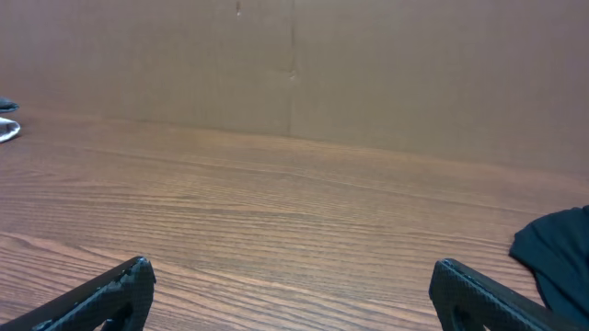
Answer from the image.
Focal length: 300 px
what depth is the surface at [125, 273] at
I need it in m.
0.081 meters
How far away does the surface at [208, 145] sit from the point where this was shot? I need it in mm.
579 millimeters
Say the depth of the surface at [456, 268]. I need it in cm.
8.3 centimeters
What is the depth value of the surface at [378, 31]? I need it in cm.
50.5 centimeters
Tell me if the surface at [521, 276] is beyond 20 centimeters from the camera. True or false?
true
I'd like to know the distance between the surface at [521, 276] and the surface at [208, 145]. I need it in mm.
512 millimeters
